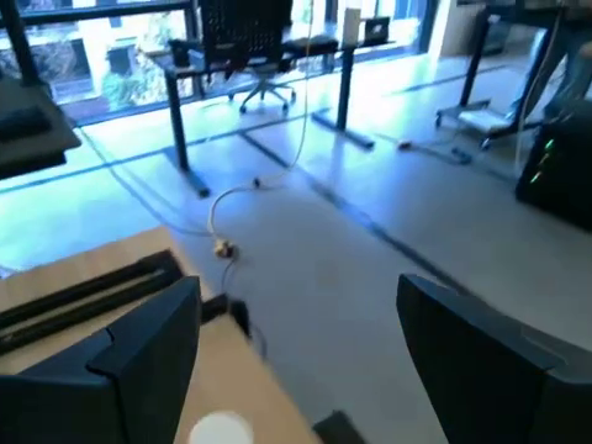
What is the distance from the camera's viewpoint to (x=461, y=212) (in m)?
2.401

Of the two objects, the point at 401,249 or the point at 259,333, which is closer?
the point at 259,333

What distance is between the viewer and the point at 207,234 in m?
2.126

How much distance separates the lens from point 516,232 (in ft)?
7.427

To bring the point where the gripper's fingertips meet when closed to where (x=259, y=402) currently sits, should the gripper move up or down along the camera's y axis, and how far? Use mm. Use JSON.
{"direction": "down", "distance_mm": 152}

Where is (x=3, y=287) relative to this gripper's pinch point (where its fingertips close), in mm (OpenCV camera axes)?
(-514, 96, 546)

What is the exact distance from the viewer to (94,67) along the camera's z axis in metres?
3.150

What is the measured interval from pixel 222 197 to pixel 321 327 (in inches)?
43.32

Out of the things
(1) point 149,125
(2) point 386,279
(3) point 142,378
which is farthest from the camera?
(1) point 149,125

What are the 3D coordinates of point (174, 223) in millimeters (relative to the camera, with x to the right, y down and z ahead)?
(-681, 11, 2194)

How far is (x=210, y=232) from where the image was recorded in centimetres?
214.7

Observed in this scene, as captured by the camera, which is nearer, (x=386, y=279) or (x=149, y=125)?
(x=386, y=279)

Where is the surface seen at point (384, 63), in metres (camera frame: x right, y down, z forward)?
(1.028, -1.865, 4.787)

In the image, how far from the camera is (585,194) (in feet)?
7.626

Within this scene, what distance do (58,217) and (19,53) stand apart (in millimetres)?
1410

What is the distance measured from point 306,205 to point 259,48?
0.923 m

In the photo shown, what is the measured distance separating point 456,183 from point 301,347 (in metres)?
1.680

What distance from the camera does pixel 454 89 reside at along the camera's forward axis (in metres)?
4.156

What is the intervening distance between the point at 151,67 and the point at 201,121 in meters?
0.673

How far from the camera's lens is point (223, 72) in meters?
2.147

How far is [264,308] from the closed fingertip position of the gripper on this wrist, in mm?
1666

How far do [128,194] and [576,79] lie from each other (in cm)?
302.1

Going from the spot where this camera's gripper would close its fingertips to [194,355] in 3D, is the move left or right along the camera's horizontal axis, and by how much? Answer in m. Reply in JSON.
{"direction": "left", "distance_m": 0.027}

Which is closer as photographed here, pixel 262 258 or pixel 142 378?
pixel 142 378

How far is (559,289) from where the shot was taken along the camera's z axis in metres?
1.920

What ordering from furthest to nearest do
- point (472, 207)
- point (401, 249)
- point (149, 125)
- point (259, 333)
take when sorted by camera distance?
point (149, 125), point (472, 207), point (401, 249), point (259, 333)

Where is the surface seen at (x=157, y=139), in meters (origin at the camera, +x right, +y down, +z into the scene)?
(-1.098, -0.648, 3.087)
